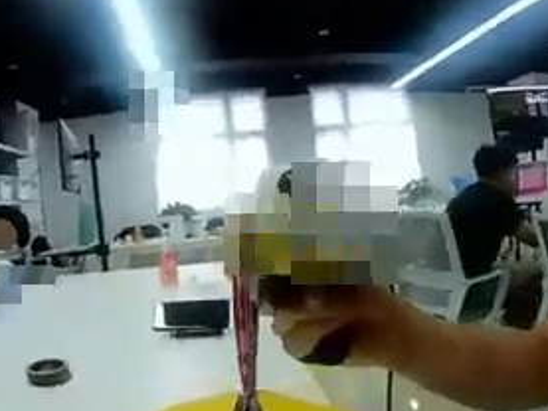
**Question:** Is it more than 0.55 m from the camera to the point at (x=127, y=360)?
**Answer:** Yes

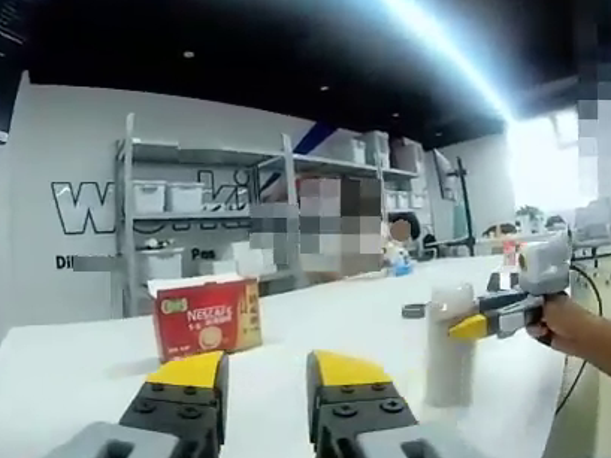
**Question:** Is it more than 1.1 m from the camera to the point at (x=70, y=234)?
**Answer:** Yes

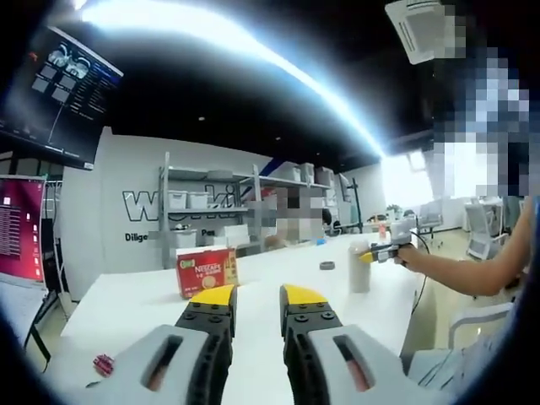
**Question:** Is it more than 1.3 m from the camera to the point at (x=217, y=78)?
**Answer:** Yes

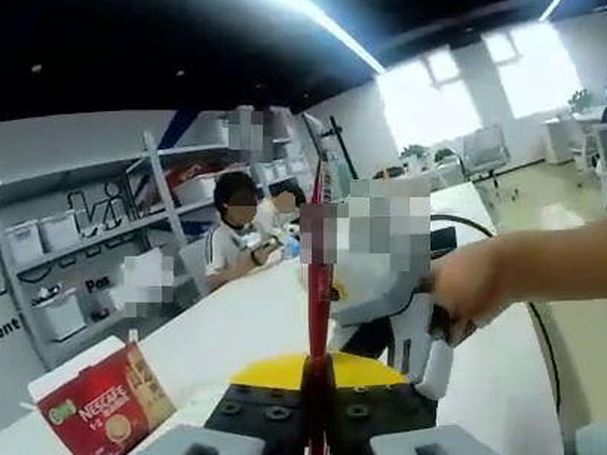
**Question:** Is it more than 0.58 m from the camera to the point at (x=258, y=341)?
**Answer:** Yes

